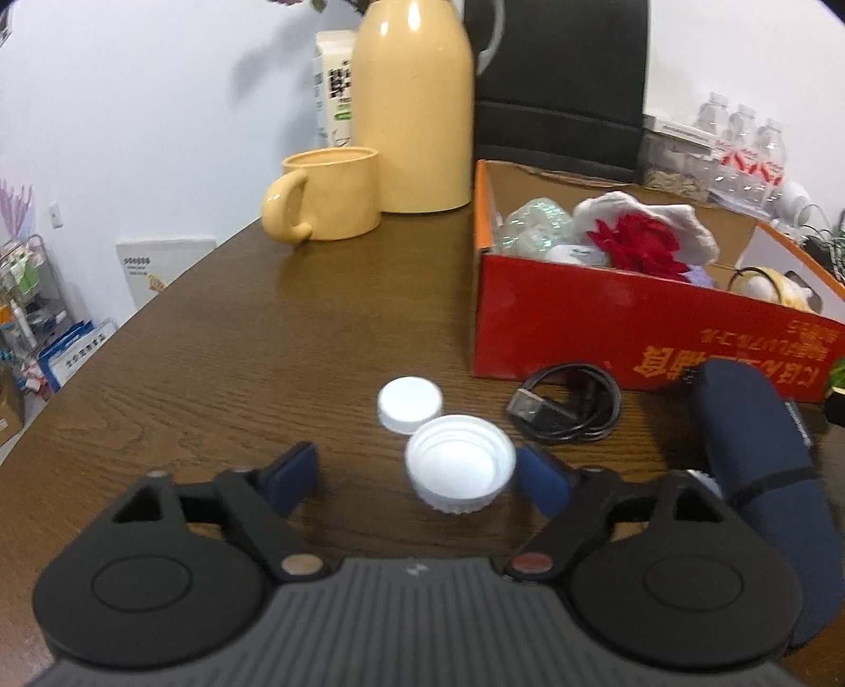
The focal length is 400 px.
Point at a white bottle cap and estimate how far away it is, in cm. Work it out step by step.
Pixel: (409, 401)
Opposite edges: (379, 421), (435, 384)
Size in the image = √((435 - 379)² + (421 - 384)²) = 67 px
Actual size ≈ 3.2 cm
Distance from the camera = focal length · actual size / size in the image = 400 · 3.2 / 67 = 19.1 cm
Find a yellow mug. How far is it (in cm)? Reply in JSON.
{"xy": [327, 192], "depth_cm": 33.0}
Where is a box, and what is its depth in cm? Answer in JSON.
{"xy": [644, 327], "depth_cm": 16.8}
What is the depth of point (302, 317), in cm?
25.7
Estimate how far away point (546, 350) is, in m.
0.19
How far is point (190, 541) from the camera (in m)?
0.06
